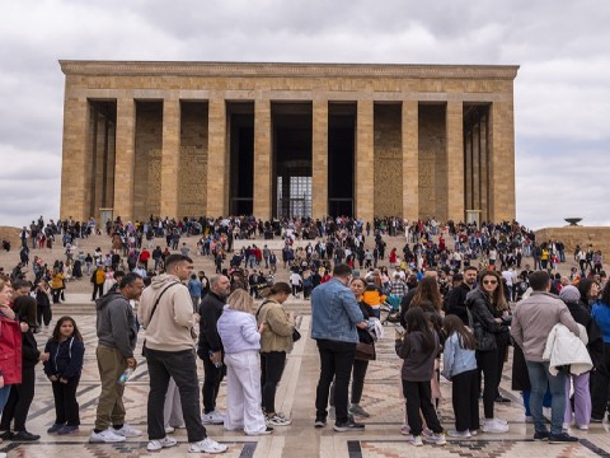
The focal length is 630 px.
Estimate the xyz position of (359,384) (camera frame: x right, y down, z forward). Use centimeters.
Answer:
(56, 160, 645)

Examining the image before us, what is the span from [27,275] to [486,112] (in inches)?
1050

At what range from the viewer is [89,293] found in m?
21.4

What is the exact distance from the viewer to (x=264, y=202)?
35.3 metres

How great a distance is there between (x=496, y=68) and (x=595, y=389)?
31.6 metres

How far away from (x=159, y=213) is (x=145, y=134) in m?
5.18

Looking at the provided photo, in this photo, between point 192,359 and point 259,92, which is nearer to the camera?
point 192,359

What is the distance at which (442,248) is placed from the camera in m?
24.6

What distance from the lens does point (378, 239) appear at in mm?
24981

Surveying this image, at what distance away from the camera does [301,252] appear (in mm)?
24353

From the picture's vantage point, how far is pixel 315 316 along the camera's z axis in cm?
584

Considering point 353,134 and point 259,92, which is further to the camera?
point 353,134

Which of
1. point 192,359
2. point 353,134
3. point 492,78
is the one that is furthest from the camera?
point 353,134

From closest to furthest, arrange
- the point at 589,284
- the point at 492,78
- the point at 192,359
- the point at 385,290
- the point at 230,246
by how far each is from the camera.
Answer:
1. the point at 192,359
2. the point at 589,284
3. the point at 385,290
4. the point at 230,246
5. the point at 492,78

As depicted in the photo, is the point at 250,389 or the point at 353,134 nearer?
the point at 250,389

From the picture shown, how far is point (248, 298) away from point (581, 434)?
129 inches

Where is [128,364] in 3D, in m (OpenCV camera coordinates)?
(-1.54, 1.18, 5.57)

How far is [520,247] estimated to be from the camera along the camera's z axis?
2472 centimetres

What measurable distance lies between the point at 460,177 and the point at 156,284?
31902 mm

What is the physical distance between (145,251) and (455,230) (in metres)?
14.6

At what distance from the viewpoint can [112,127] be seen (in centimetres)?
4110

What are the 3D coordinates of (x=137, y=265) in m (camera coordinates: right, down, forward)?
(-5.97, 1.29, 22.81)

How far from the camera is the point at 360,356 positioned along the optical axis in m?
6.30
